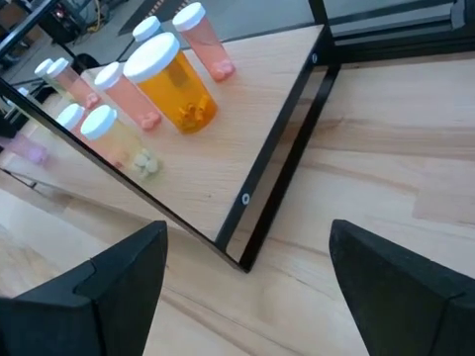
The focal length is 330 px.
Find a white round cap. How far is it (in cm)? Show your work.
Location: (101, 119)
Endpoints: (84, 136), (112, 108)
Apparent size = √((112 - 84)² + (136 - 108)²) = 40 px
Real size ≈ 2.4 cm
Distance from the camera = focal length × real size / apparent size = 330 × 2.4 / 40 = 19.8 cm
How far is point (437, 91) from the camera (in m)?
0.222
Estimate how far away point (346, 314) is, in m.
0.176
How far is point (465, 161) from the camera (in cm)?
18.7
